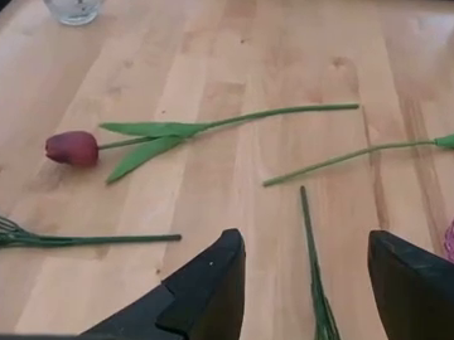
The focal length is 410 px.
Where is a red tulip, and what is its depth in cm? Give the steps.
Pixel: (69, 147)
Opposite edges: (71, 131), (71, 165)
Apparent size = 165 − 131 = 34 px
True size ≈ 3.1 cm
Depth = focal length × true size / apparent size = 410 × 3.1 / 34 = 37.4 cm
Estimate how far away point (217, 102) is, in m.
0.463
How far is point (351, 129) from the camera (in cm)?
45.6
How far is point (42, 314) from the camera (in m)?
0.301
